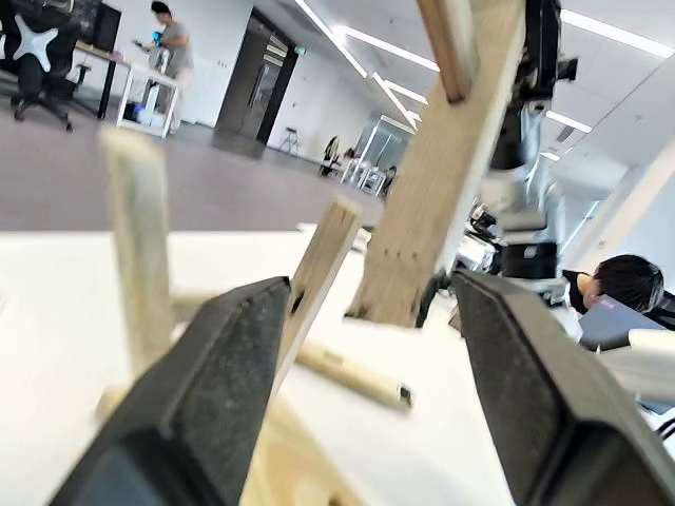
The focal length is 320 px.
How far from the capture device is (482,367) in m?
0.08

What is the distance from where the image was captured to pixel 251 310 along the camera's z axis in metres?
0.07

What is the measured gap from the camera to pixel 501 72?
15.7 cm

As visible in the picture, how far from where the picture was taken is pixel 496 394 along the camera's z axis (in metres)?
0.07

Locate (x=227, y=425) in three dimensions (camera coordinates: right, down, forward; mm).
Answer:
(-25, 30, 62)

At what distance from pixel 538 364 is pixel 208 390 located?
58 millimetres

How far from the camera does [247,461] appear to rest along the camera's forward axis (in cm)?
7.1

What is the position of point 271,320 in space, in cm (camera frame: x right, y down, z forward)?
(-2.3, 1.4, 8.5)

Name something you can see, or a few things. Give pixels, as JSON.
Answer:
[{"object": "black office chair", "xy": [39, 47]}]

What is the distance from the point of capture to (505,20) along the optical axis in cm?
16.0

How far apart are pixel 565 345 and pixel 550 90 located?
9.54 inches

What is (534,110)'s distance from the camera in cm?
24.1

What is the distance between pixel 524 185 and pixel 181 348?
316 millimetres

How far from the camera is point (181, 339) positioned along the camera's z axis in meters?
0.06

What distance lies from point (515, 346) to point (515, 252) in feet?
1.02
